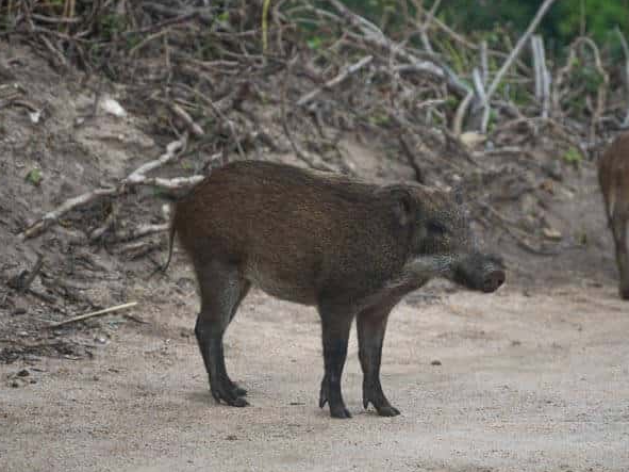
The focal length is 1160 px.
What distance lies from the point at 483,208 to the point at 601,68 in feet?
12.6

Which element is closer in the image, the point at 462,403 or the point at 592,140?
the point at 462,403

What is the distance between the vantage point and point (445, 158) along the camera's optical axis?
37.5 feet

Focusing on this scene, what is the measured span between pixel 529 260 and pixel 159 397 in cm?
547

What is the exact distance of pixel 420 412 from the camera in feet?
19.4

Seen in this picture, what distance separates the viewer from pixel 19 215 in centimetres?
830

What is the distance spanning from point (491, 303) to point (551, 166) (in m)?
3.42

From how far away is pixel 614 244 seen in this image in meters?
10.9

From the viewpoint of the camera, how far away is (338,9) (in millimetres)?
12259

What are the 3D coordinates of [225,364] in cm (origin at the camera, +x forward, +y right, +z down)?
(659, -51, 73)

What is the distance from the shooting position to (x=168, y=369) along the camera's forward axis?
688cm

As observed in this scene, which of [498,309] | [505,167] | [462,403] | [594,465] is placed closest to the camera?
[594,465]

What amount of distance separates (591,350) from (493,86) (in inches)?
211

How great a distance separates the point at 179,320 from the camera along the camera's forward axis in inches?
311

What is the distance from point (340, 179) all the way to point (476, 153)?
5.79 metres

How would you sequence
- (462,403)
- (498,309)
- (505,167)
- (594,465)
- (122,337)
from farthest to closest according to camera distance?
1. (505,167)
2. (498,309)
3. (122,337)
4. (462,403)
5. (594,465)

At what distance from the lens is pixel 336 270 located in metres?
5.95

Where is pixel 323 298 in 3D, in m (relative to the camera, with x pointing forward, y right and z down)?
(5.97, 0.04, 0.32)

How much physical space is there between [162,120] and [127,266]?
1.93m

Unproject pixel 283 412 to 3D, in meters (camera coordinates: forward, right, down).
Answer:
(5.92, -0.16, 0.90)

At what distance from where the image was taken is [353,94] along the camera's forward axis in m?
11.7

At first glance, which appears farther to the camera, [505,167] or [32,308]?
[505,167]

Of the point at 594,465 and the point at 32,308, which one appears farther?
the point at 32,308
